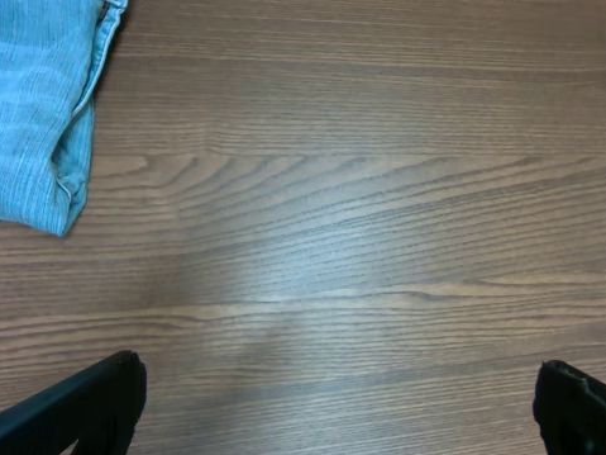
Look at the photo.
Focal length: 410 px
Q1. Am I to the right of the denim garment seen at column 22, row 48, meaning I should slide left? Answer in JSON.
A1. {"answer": true}

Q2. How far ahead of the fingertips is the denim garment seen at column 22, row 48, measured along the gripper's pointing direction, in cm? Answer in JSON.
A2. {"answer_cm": 25.0}

